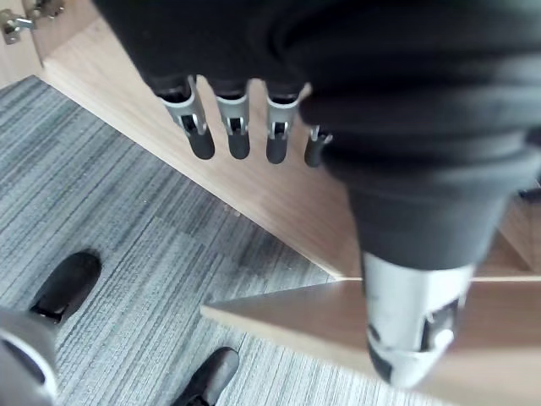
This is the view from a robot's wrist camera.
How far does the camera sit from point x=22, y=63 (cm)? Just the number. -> 40.3
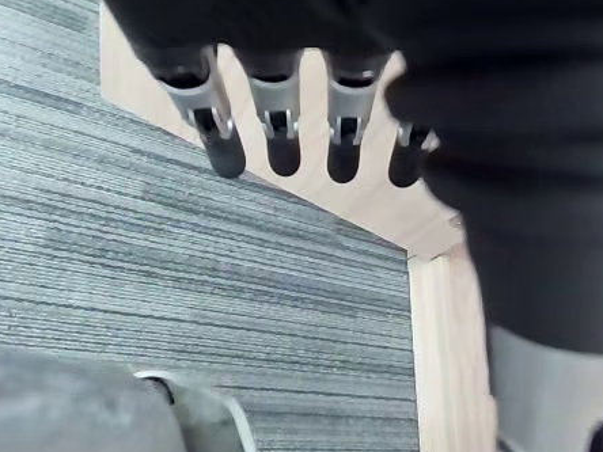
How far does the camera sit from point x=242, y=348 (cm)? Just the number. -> 44.5
